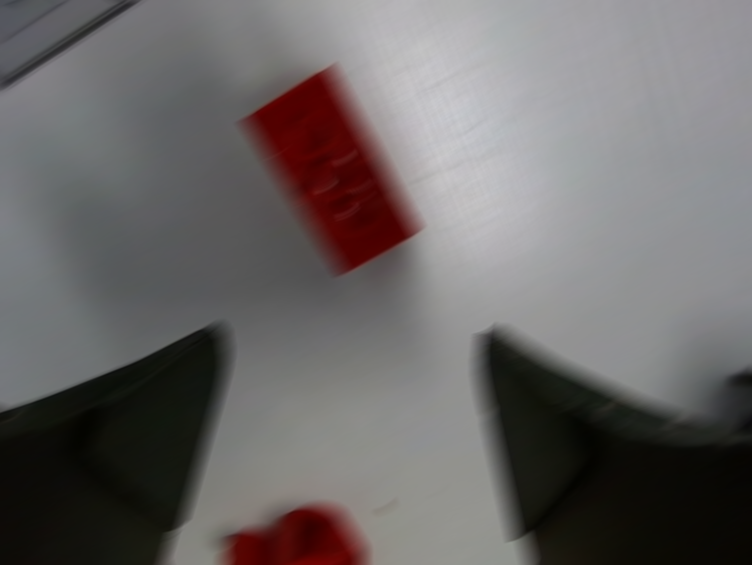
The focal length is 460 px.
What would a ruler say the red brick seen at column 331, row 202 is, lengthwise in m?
In real life, the red brick seen at column 331, row 202 is about 0.063 metres long.

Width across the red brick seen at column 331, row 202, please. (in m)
The width of the red brick seen at column 331, row 202 is 0.032 metres.

